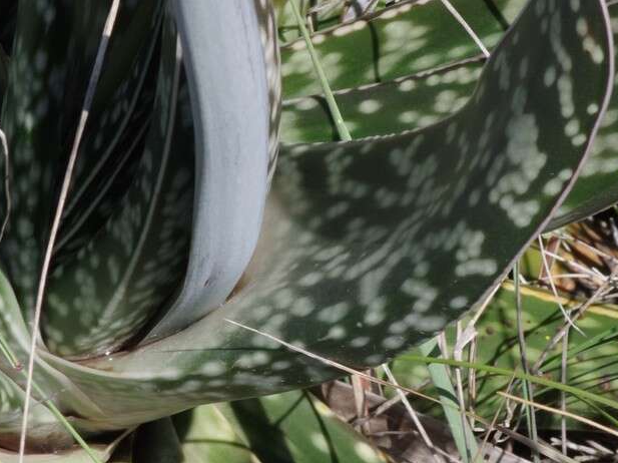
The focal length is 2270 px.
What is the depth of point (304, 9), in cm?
100.3
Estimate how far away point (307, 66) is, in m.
0.959
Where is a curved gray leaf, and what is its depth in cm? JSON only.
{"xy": [394, 223], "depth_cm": 82.7}
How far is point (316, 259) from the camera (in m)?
0.855
